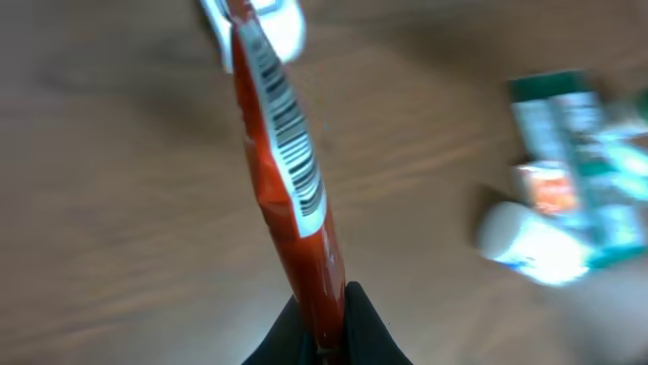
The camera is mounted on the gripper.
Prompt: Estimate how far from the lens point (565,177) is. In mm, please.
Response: around 478 millimetres

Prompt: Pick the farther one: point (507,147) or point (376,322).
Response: point (507,147)

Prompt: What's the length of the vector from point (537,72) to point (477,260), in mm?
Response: around 329 millimetres

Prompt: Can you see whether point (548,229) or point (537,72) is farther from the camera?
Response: point (537,72)

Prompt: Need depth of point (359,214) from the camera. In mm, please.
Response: around 392 millimetres

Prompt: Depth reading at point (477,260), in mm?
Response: around 426 millimetres

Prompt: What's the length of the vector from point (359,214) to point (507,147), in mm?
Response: around 257 millimetres

